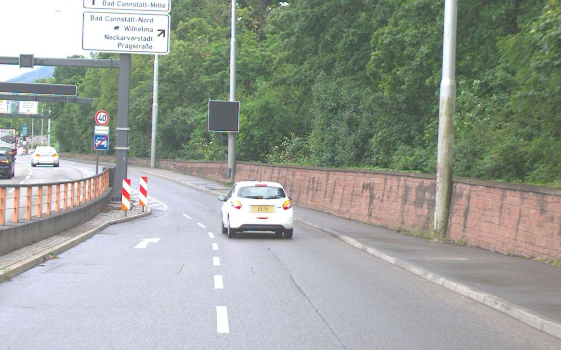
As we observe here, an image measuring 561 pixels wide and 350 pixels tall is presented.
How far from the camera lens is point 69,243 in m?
31.0

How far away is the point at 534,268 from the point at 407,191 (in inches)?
692

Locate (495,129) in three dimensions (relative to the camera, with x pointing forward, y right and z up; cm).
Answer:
(3725, 534, 114)

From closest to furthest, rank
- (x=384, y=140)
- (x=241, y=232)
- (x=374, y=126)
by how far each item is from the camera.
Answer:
(x=241, y=232) < (x=384, y=140) < (x=374, y=126)

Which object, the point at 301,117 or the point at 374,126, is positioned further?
the point at 301,117

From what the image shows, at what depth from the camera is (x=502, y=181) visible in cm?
3390

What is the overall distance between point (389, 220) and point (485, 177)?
7.67m

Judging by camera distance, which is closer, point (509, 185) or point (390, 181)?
point (509, 185)

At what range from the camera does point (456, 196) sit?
3576cm

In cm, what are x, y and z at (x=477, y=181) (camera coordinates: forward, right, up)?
(3432, 450, -16)

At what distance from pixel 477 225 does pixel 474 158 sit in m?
4.78

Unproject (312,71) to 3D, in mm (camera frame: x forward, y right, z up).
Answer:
(74630, 1582, 5147)

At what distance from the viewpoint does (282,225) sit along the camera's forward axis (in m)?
37.6

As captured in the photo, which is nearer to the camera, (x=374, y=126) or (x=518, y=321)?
(x=518, y=321)

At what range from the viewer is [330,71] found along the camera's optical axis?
71498 millimetres

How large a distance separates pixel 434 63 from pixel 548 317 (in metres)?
29.7

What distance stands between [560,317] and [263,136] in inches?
2495

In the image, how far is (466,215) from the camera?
35.2 metres

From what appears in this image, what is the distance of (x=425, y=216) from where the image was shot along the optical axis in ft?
130

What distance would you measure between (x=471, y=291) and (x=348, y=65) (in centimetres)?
4685

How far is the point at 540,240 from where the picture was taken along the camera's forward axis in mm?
28088

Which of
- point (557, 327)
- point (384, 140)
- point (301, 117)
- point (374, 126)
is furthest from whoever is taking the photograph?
point (301, 117)

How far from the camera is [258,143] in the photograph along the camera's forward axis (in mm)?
78884
